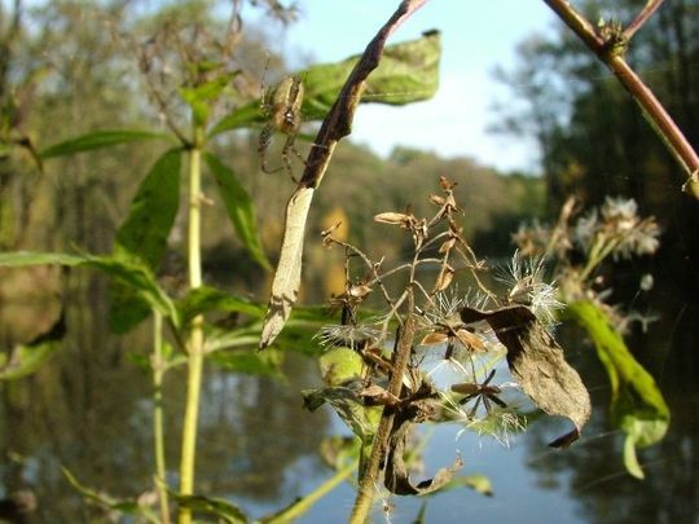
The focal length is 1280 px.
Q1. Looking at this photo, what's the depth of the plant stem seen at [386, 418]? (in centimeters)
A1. 28 centimeters.

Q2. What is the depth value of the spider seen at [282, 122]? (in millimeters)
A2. 293 millimeters.

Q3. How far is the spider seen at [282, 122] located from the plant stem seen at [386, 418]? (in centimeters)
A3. 7 centimeters.

